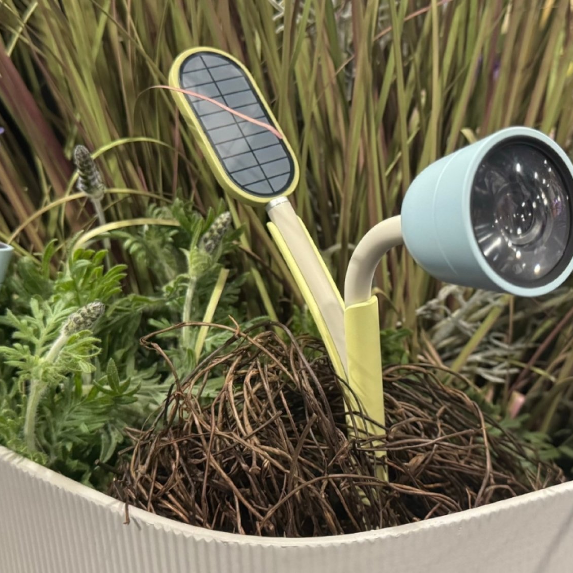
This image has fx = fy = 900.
How long is the tangled brown twig ball at 310,445 in actual size, in centimeters? Roughly is fine.
Answer:
22 cm
How far is the white planter pot at 473,542 from the tangled brown twig ball at 310,445, in centimeters? Roughly is fine.
Answer:
10 cm
Depth to the white planter pot at 473,542, please. Use centimeters. Roughly is fine.
Answer:
42 cm
